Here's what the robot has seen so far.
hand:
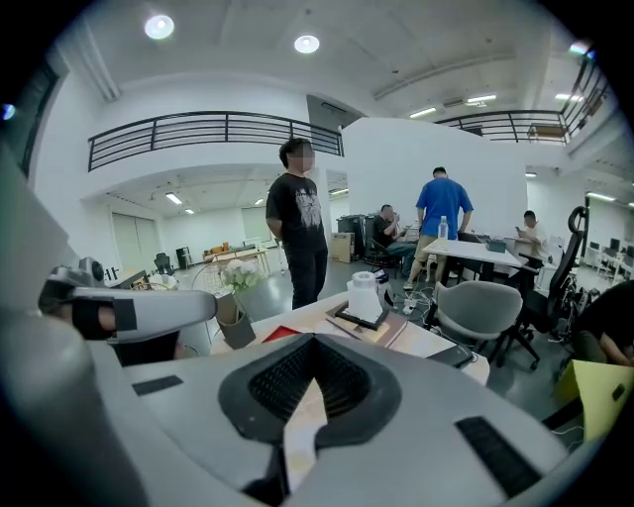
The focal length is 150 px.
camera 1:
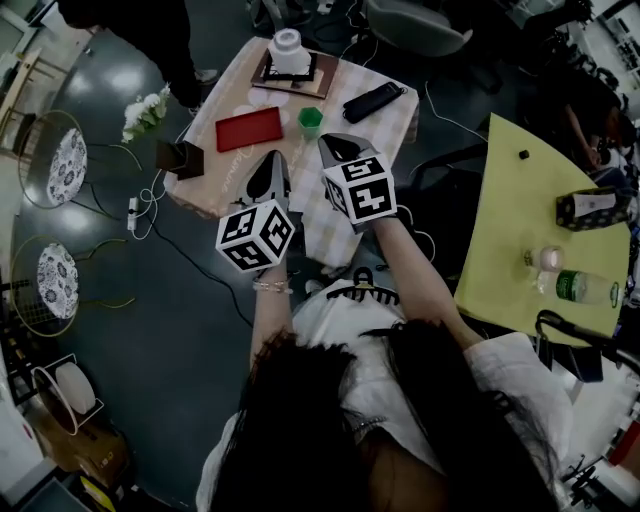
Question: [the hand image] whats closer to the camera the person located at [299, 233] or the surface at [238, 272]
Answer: the surface at [238, 272]

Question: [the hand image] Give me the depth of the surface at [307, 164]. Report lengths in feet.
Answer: 3.1 feet

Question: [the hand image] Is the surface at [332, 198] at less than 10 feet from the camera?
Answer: nope

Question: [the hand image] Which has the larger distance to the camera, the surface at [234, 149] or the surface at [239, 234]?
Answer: the surface at [239, 234]

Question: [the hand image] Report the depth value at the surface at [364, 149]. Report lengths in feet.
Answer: 9.9 feet

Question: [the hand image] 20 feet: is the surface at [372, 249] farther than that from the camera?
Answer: nope

